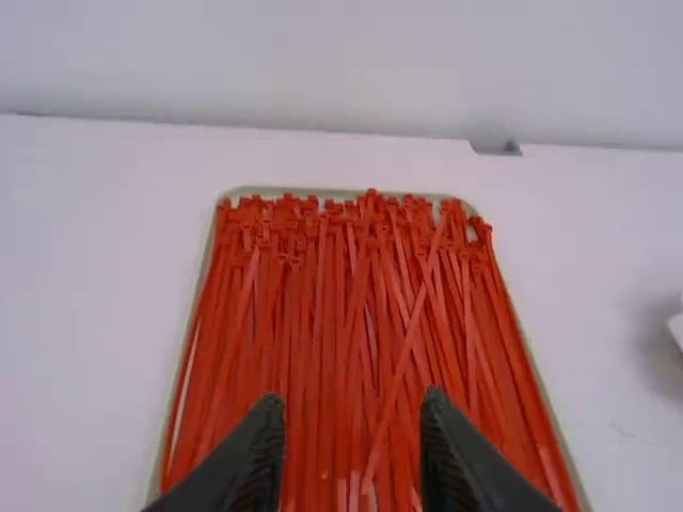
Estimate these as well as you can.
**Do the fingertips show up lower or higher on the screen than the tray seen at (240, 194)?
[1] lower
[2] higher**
1

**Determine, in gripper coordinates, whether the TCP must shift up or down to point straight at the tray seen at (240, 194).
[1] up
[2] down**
2

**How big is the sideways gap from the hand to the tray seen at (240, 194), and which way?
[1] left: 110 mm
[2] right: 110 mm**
1

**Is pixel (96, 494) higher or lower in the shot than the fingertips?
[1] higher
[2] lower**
2

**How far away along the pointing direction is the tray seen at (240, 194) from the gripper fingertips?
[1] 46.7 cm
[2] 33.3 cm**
2

